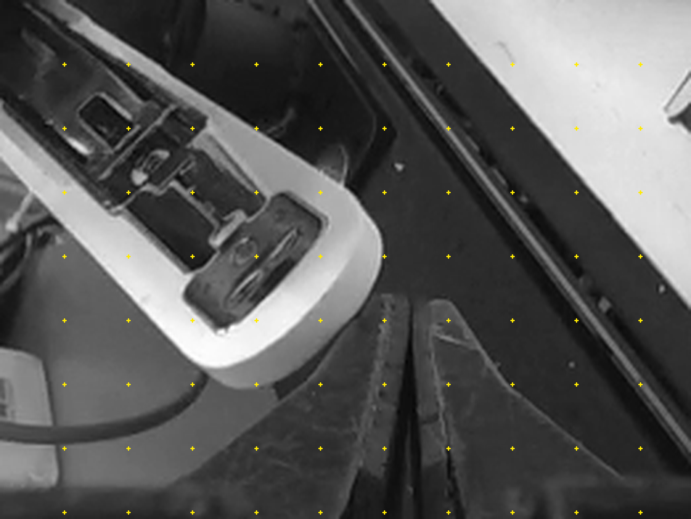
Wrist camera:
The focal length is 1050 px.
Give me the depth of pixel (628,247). Pixel (628,247) sits about 307mm away.
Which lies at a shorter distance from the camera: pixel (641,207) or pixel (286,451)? Pixel (286,451) is closer.
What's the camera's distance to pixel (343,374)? The depth is 111mm.
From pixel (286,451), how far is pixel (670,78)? They're about 246mm apart.
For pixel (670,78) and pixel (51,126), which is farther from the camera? Pixel (670,78) is the more distant one.
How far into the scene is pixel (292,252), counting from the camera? 132mm from the camera.
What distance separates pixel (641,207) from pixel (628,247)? 13mm
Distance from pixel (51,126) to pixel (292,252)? Close to 34mm.
